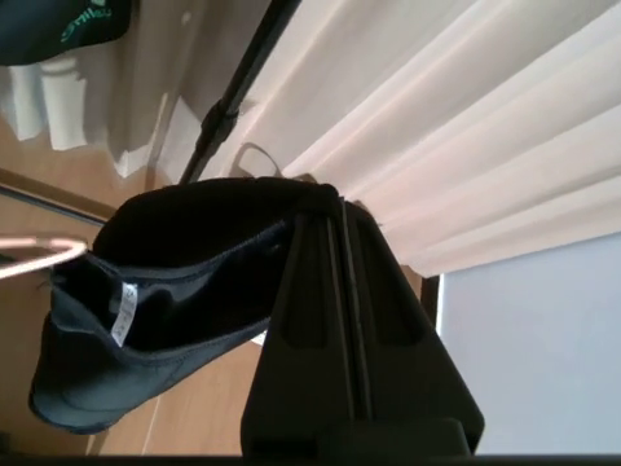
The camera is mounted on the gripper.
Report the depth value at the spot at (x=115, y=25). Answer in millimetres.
639 millimetres.
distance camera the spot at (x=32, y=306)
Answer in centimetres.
99.1 centimetres.
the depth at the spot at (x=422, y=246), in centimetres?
132.3 centimetres.
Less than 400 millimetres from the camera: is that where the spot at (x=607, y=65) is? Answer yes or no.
No.
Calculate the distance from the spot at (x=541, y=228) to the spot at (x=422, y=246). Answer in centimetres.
35.2 centimetres.
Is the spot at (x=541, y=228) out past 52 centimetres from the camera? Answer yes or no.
Yes.
